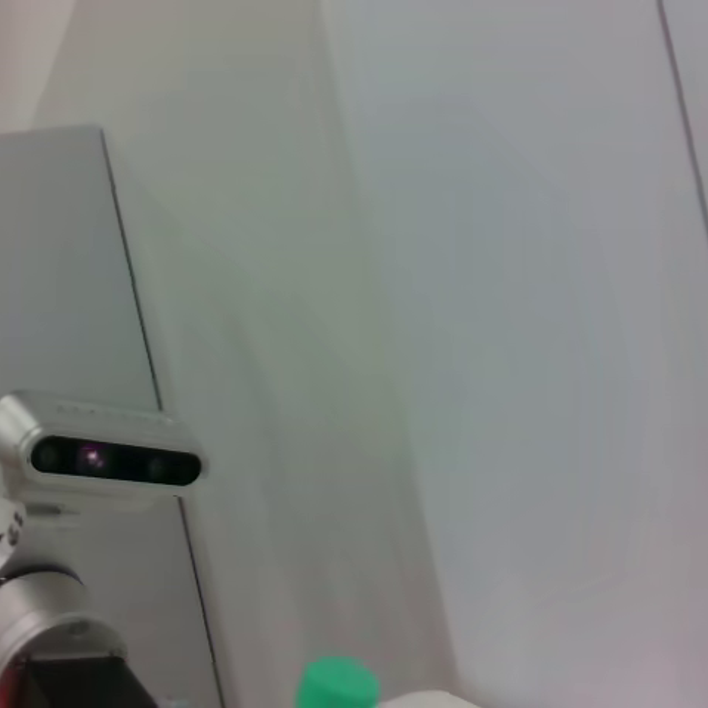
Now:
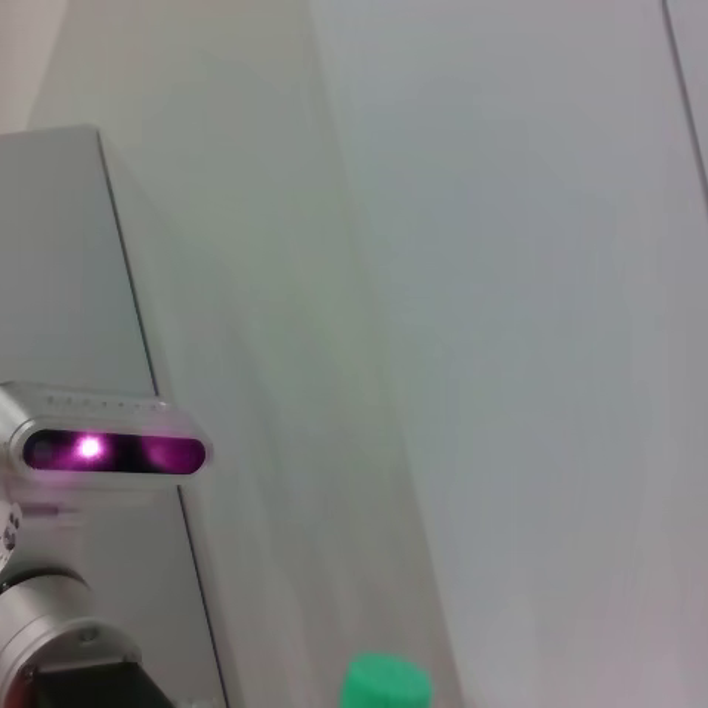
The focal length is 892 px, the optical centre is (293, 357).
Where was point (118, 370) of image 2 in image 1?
[119, 367]
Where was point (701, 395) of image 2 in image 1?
[691, 385]
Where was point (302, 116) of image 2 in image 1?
[305, 117]
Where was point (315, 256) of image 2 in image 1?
[317, 255]
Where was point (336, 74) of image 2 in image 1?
[342, 76]
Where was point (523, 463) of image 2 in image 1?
[520, 453]
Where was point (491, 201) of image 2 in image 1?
[492, 200]
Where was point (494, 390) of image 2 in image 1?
[493, 383]
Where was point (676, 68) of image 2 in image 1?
[670, 73]
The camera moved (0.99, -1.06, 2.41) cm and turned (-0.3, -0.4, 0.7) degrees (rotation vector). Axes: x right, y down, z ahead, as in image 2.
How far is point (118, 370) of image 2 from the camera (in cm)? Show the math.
Same point in image 1: (119, 367)
Lens distortion: small
Without the rotation = (119, 367) rotated by (0.3, 0.4, -0.7) degrees = (126, 364)
Parallax in x = 126 − 118 = 8 px, too small to triangulate
Estimated depth ≈ 185.3 cm
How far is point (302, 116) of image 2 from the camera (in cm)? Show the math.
Same point in image 1: (305, 117)
Lens distortion: small
Without the rotation = (305, 117) rotated by (0.3, 0.4, -0.7) degrees = (308, 112)
Parallax in x = 308 − 302 = 6 px, too small to triangulate
Estimated depth ≈ 119.6 cm
